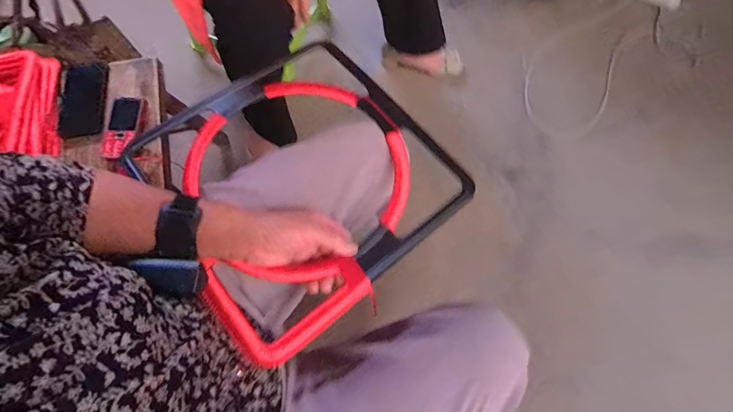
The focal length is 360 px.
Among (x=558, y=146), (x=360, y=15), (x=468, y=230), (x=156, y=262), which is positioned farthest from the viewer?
(x=360, y=15)

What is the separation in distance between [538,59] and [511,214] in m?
0.48

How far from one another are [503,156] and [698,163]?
58.5 cm

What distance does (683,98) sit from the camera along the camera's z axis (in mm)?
1120

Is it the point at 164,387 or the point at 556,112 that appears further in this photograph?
the point at 556,112

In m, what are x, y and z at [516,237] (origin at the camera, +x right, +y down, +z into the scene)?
(0.407, 0.086, 0.985)

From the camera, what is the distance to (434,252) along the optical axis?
3.541 feet

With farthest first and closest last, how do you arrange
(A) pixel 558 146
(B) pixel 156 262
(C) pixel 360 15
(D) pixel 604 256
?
(C) pixel 360 15 → (A) pixel 558 146 → (D) pixel 604 256 → (B) pixel 156 262

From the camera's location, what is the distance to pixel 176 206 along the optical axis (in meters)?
0.35

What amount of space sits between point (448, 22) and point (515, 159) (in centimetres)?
52.2

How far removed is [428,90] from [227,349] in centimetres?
92.3

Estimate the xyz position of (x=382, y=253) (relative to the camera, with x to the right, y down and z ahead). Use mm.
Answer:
(19, 53, 409)

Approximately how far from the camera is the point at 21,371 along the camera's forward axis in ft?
0.58

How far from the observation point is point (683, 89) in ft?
3.69

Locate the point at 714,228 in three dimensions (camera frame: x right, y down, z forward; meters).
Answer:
(0.989, 0.063, 1.031)

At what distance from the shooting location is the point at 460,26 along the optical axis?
1175 millimetres

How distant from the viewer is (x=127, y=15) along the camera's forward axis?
1002 mm

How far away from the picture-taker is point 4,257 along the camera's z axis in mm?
200

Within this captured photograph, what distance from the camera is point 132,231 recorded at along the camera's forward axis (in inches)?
13.58

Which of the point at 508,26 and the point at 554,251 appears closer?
the point at 554,251

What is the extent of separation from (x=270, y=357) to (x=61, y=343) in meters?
0.20

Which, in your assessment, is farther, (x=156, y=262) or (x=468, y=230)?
(x=468, y=230)

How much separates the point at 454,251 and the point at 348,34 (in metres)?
0.79
